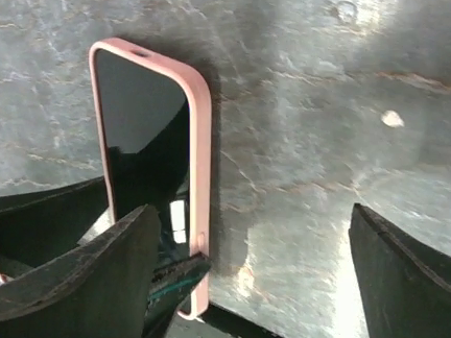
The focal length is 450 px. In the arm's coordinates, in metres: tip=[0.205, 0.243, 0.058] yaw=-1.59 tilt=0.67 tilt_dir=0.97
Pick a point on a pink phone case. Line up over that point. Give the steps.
Pink phone case: at (158, 63)
Where the gripper would land: (321, 152)
Gap right in the image ≈ -0.077 m
Gap up in the image ≈ 0.029 m
Image right, in the arm's axes = (cos(yaw), sin(yaw)) = (cos(-1.59), sin(-1.59)) = (-0.019, -1.000)
Image up, in the arm's axes = (-sin(yaw), cos(yaw)) = (1.000, -0.019)
Move = gap right · image right + gap up · image up = -0.077 · (-0.019, -1.000) + 0.029 · (1.000, -0.019) = (0.030, 0.076) m
Goal = tip + move = (0.205, 0.243) + (0.030, 0.076) = (0.235, 0.319) m
Length of the move = √(0.030² + 0.076²) = 0.082 m
Already lined up (within 0.02 m)? 0.082 ≥ 0.02, so no
